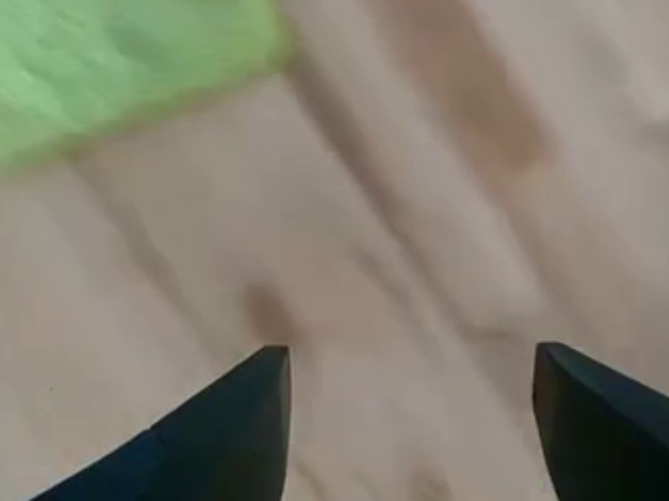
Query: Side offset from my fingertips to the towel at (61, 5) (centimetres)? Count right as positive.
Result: -13.8
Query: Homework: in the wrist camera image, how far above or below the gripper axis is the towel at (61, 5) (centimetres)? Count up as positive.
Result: 5.9
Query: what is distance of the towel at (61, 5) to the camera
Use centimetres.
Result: 28.5
